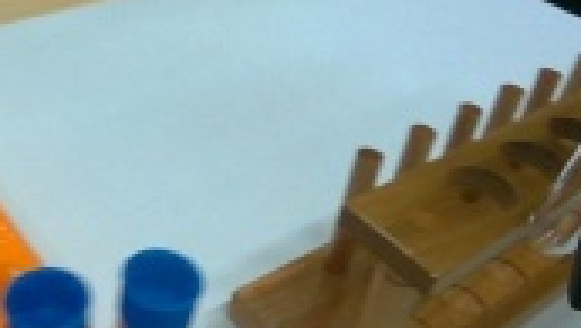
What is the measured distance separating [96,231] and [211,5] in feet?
0.784

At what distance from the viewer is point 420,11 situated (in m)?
0.555

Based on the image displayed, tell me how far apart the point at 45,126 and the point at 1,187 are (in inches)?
2.00

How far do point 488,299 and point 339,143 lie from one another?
4.84 inches

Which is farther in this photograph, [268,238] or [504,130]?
[268,238]

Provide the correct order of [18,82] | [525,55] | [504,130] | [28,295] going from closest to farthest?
[28,295] < [504,130] < [18,82] < [525,55]

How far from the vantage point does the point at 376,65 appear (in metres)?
0.478

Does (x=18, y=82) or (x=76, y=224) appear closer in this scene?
(x=76, y=224)

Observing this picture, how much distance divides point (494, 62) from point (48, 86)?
29.1 cm

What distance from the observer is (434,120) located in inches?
17.35

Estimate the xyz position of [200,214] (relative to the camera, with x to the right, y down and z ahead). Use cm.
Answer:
(-4.1, 2.3, 33.5)

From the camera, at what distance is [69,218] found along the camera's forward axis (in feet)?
1.030

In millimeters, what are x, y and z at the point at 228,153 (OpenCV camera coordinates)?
(-33, -5, 375)

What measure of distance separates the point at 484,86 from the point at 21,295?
0.398 meters

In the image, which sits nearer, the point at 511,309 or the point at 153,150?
the point at 511,309

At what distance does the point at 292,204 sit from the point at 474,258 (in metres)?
0.141

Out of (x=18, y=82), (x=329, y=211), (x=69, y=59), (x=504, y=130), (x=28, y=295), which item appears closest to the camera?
(x=28, y=295)

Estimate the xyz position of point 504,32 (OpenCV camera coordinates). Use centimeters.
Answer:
(14.7, -9.4, 55.2)

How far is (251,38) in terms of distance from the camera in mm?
474

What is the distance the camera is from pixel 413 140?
0.292m

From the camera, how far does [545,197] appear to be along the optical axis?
25.2cm

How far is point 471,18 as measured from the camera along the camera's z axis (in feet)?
1.848

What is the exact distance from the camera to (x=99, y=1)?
1.692ft
